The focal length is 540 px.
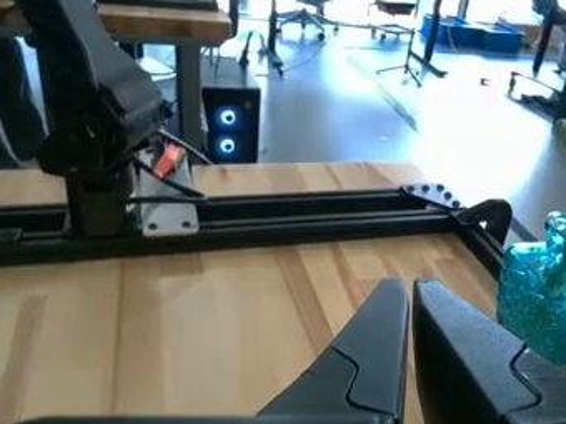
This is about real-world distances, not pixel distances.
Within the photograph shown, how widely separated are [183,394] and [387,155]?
8.358 feet

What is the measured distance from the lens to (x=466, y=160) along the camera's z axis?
2.84 meters

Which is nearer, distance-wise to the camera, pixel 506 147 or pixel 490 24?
pixel 506 147

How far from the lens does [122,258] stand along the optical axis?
1.709 ft

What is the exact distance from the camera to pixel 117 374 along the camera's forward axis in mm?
401

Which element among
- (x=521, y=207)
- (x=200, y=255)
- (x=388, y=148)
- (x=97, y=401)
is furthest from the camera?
(x=388, y=148)

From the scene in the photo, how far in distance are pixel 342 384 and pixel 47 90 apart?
45.3 centimetres

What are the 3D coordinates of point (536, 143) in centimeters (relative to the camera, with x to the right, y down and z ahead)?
(155.7, -42.2, 313.7)

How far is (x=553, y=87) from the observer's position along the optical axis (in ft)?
12.72

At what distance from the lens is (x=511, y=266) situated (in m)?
0.40

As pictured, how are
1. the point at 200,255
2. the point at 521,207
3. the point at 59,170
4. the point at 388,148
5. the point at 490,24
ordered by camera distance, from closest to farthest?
1. the point at 59,170
2. the point at 200,255
3. the point at 521,207
4. the point at 388,148
5. the point at 490,24

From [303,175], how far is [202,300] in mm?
255

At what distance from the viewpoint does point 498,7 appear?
4.61m

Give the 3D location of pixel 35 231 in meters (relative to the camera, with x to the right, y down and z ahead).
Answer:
(-0.222, 0.018, 0.533)

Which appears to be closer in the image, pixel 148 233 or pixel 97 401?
pixel 97 401

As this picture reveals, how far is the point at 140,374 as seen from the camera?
15.79 inches

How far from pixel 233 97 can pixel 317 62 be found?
2.39 m

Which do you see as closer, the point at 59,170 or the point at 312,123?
the point at 59,170

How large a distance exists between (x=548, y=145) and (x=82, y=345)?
10.716 ft

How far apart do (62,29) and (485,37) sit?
485.1 centimetres

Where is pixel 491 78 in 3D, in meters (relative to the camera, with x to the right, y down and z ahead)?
(1.705, -1.092, 4.228)

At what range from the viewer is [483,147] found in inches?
118.94

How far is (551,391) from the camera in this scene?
5.9 cm
